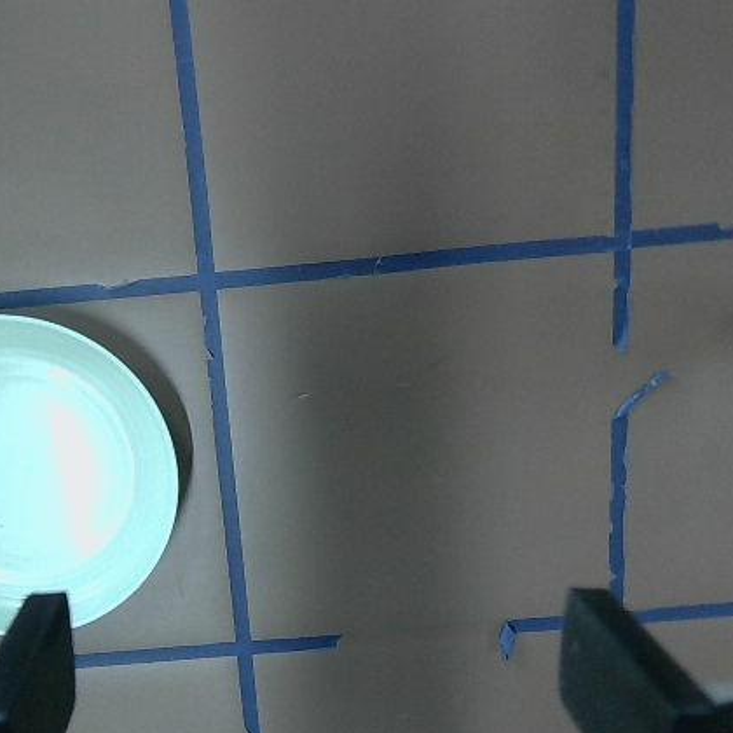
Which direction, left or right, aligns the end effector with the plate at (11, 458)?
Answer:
left
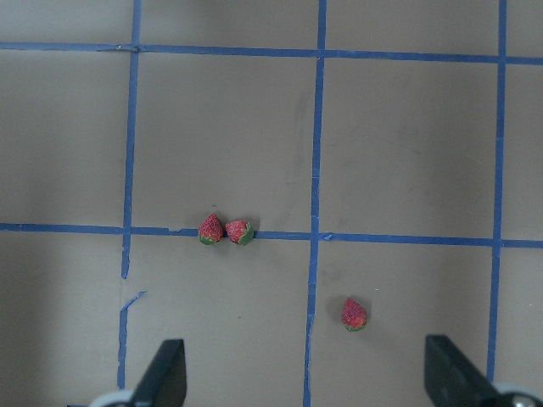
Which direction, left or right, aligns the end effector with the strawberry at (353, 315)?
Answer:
right
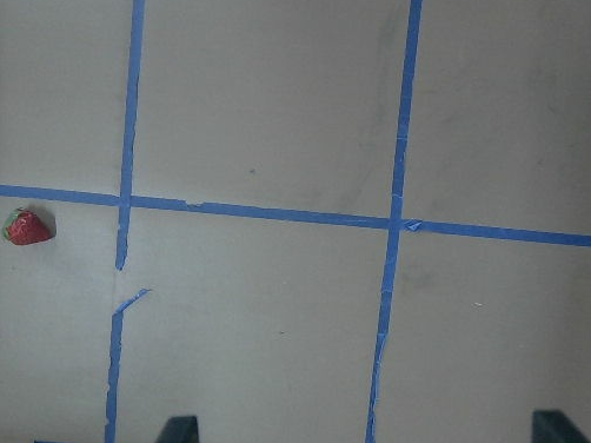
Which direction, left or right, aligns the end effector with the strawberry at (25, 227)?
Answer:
left
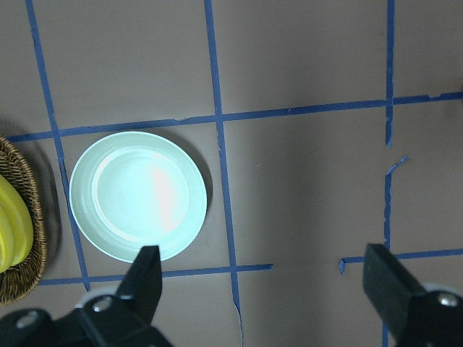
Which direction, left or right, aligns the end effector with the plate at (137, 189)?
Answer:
left
